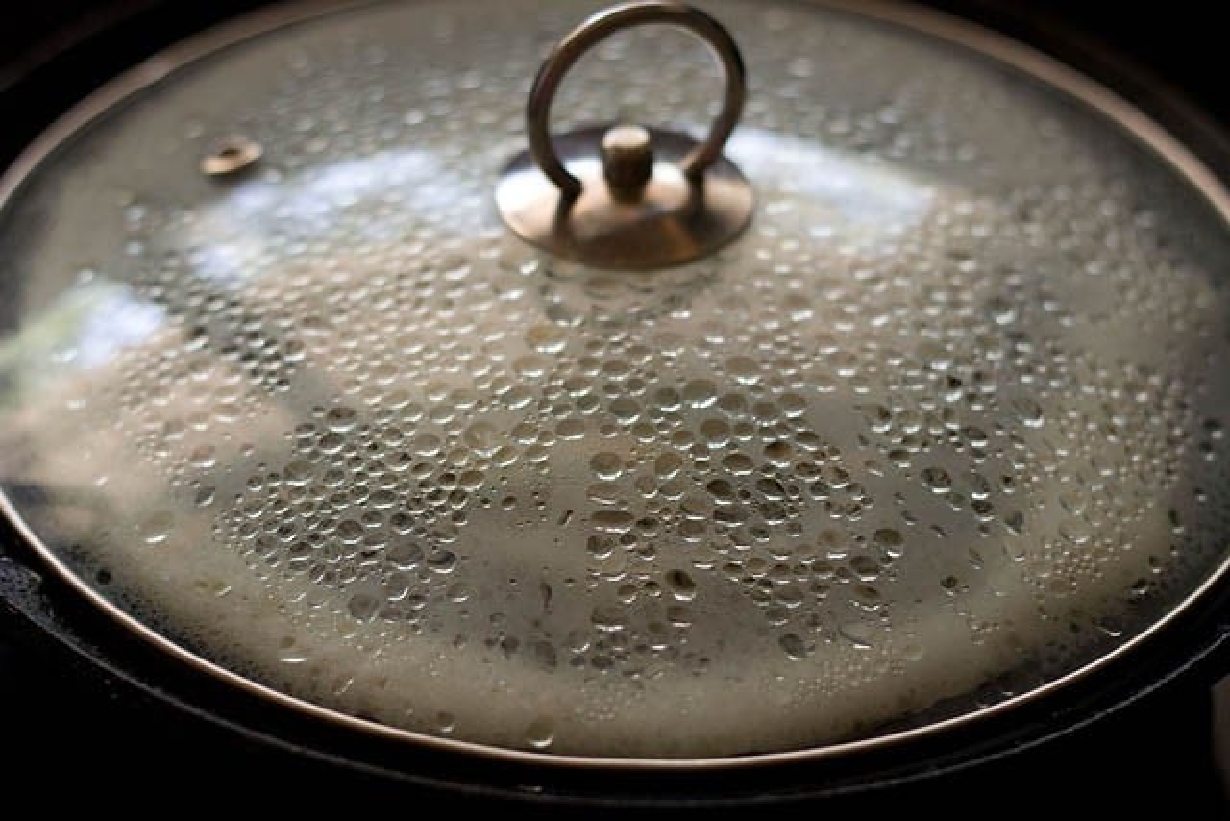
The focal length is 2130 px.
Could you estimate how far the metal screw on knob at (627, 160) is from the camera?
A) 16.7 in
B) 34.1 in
A
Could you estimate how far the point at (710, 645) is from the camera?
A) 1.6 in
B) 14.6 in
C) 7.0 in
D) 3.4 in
B
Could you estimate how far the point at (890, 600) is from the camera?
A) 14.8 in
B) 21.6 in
A
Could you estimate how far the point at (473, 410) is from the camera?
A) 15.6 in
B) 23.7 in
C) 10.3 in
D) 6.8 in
A
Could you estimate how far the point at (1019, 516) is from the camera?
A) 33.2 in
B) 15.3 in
B
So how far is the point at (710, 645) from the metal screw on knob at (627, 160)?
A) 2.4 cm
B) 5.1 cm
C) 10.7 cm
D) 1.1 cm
C
